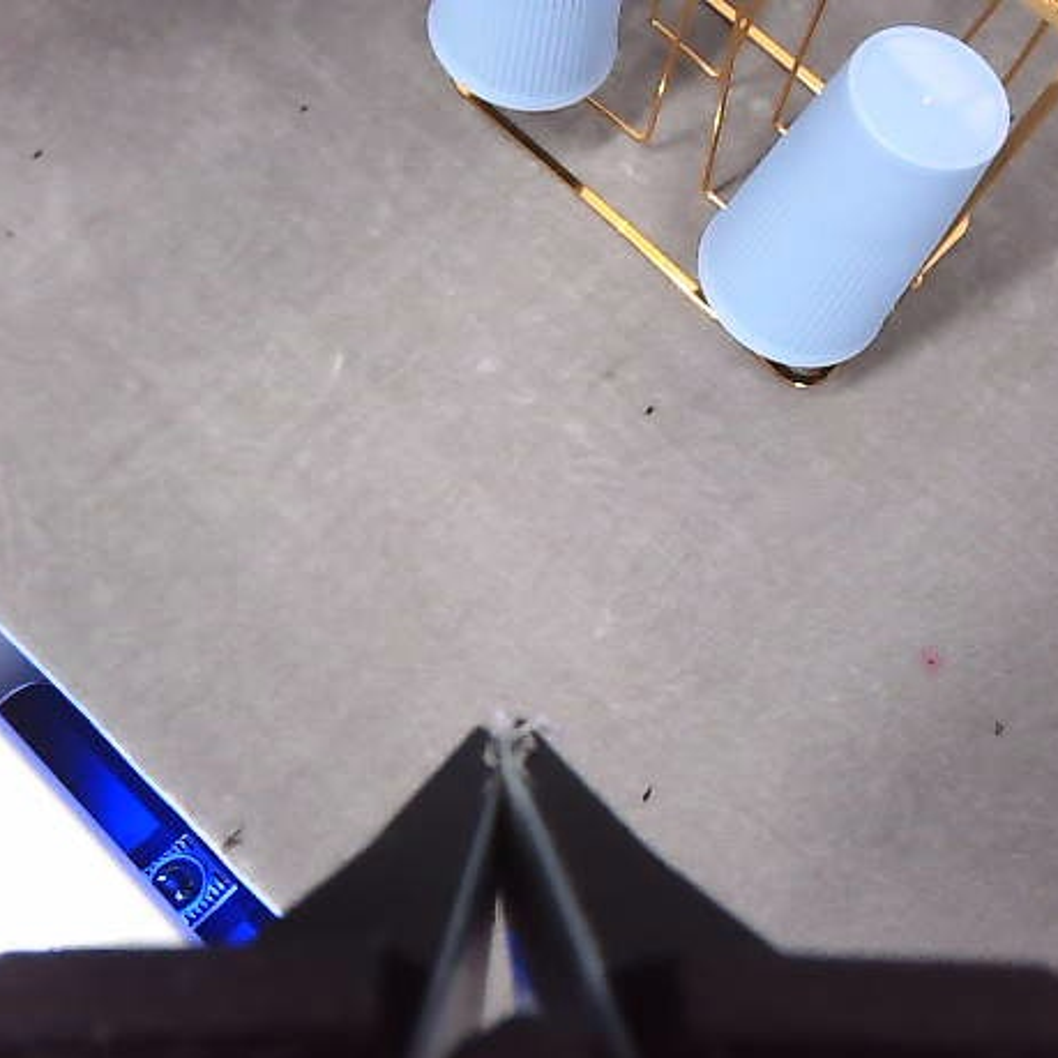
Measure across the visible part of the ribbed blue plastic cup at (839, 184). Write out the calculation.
Actual span: about 6.6 cm
Edges: (777, 142), (931, 246)
Apparent span = sqrt((931 - 777)^2 + (246 - 142)^2) = 186 px
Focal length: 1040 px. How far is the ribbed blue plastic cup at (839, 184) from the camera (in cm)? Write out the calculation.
Distance = focal length * actual span / apparent span = 1040 * 6.6 / 186 = 36.9 cm
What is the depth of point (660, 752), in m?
0.419
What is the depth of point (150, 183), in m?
0.468
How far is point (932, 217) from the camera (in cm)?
34.4
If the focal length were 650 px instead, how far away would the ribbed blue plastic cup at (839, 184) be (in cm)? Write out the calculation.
Distance = focal length * actual span / apparent span = 650 * 6.6 / 186 = 23.1 cm
